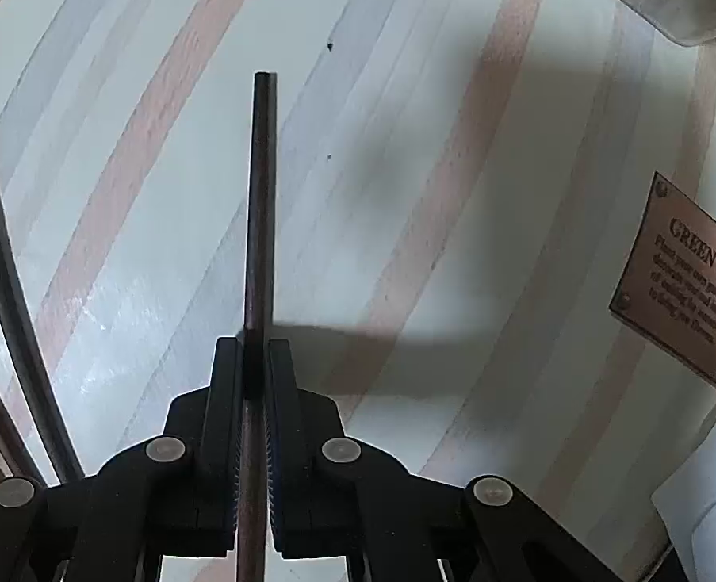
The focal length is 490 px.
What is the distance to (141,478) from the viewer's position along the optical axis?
0.230ft

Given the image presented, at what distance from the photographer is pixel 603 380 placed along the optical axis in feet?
0.470

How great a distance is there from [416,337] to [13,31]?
6.33 inches

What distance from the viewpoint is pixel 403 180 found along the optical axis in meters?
0.131

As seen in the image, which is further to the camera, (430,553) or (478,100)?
(478,100)

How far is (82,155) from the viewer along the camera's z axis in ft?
0.397

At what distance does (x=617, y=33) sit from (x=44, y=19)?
7.54 inches

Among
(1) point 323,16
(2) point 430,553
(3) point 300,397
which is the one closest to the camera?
(2) point 430,553

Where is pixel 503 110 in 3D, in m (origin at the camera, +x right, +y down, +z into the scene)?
(0.044, -0.050, 0.132)

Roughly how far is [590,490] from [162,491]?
14.2 cm

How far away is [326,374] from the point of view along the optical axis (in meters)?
0.134

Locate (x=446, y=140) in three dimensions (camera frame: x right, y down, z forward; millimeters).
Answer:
(26, -41, 131)

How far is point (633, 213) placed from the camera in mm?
139

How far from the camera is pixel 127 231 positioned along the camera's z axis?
12.5cm

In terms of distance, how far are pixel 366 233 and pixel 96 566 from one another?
0.335 feet

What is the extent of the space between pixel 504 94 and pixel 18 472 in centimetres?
19.5

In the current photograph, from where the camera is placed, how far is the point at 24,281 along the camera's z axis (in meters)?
0.123

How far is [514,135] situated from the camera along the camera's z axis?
13.3 centimetres

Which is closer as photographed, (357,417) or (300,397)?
(300,397)

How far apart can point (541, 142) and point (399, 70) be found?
0.047 meters

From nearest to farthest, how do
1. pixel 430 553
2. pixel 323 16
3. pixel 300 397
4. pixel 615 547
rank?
pixel 430 553 < pixel 300 397 < pixel 323 16 < pixel 615 547

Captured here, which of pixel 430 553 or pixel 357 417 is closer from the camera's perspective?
pixel 430 553

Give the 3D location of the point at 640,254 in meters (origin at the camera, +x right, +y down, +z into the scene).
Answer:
(0.093, -0.008, 0.140)
